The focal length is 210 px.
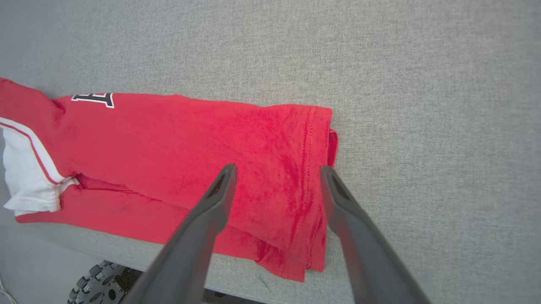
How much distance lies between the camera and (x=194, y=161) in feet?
0.64

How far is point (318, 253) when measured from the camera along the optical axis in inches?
6.32

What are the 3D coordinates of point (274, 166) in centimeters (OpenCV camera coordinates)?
(0.4, 1.2, 17.0)

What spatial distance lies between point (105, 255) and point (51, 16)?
0.37m

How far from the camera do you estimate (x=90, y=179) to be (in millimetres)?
232

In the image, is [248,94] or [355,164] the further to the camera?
[248,94]

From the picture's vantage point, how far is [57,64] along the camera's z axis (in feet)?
0.90

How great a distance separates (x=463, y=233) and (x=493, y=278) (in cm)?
3.8

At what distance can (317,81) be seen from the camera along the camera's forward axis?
0.18 meters

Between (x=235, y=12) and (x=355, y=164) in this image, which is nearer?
(x=355, y=164)

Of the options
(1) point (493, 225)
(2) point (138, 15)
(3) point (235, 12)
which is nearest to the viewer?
(1) point (493, 225)

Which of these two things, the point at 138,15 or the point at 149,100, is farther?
the point at 138,15

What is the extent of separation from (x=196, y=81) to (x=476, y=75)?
0.772 ft

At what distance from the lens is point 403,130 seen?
15.7 cm

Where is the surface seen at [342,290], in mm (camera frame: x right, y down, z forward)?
(60, 113, 167)

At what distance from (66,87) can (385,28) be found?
37.2 centimetres

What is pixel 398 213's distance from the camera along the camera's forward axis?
15.6 centimetres

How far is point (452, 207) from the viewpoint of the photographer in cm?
14.7

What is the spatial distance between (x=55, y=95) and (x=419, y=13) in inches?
16.71

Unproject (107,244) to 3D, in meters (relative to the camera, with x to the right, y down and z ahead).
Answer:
(-0.189, 0.110, 0.238)

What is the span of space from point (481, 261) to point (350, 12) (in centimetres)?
21.9

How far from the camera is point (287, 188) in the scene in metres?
0.16

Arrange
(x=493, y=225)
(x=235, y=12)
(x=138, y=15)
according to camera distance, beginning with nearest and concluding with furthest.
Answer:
(x=493, y=225) < (x=235, y=12) < (x=138, y=15)
